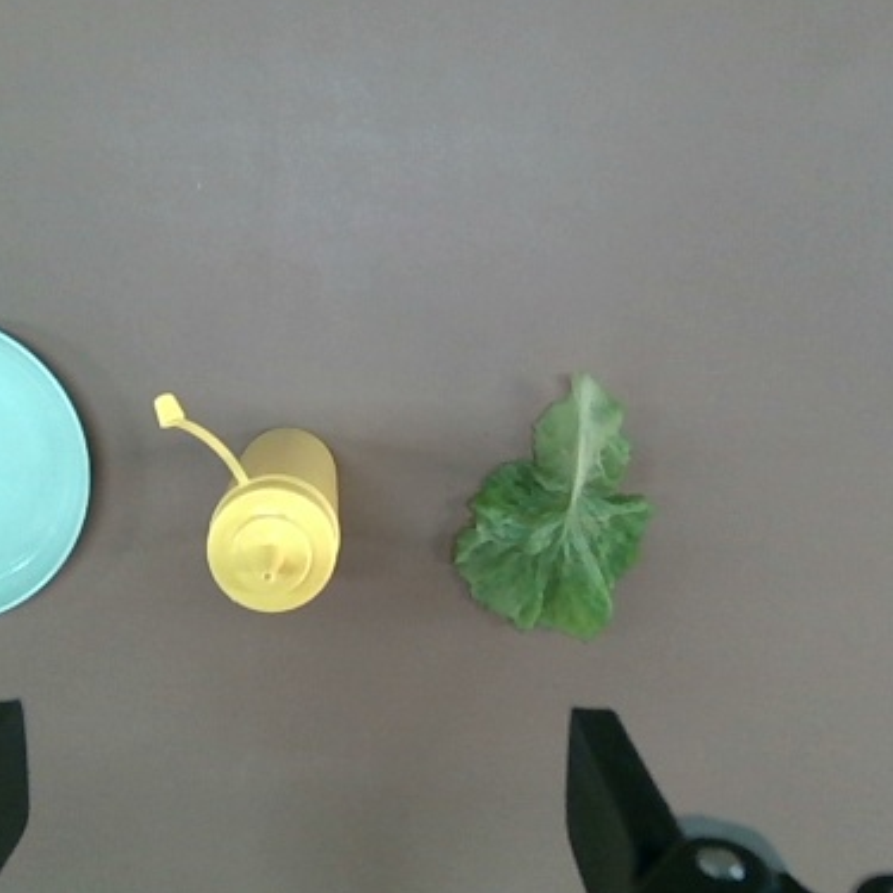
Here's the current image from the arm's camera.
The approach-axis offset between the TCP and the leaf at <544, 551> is 404 millimeters.
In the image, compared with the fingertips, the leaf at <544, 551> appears higher.
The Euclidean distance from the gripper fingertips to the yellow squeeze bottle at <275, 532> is 263 millimeters.
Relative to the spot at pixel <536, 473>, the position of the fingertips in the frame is lower.
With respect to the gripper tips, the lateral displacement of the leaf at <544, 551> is 125 millimeters to the right.
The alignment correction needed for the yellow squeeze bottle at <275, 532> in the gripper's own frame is 29 millimeters to the left and 34 millimeters down.
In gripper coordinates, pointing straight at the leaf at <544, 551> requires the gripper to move down.
